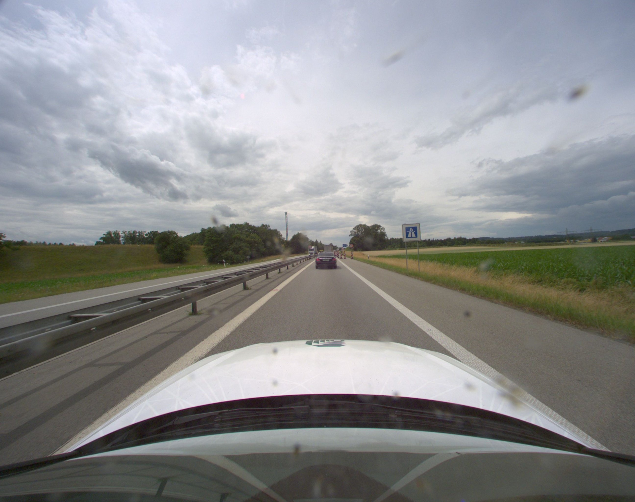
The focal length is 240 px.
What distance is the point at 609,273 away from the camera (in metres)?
14.6

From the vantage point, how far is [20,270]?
6315cm

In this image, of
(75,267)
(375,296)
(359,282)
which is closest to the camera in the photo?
(375,296)

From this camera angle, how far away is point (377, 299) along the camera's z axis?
710cm

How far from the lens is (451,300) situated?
22.2 ft

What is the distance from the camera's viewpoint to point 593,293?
1135 centimetres

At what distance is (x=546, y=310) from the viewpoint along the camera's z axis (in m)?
5.43

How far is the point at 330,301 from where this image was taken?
692 centimetres

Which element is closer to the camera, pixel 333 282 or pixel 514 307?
pixel 514 307

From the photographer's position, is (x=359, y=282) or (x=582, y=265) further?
(x=582, y=265)

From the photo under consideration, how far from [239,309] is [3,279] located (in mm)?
93026

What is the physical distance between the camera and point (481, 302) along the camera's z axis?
6.56 m

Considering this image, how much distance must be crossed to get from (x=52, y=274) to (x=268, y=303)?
92.4m

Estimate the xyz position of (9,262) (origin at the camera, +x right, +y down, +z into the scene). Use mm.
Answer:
(-84884, 3428, 64558)

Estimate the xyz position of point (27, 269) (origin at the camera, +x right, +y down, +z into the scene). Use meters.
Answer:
(-79.65, 5.19, 64.34)

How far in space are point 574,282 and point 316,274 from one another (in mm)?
14690

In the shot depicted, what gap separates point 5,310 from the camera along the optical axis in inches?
292

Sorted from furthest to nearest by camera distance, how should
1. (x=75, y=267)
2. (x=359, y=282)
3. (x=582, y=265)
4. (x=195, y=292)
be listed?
(x=75, y=267) → (x=582, y=265) → (x=359, y=282) → (x=195, y=292)

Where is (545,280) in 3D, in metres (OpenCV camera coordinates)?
(14.28, 1.96, 15.19)

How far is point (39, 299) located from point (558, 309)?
55.1 feet

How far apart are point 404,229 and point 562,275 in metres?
11.0

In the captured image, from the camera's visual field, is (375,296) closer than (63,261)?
Yes

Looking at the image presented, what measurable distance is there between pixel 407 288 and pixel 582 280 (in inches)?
574
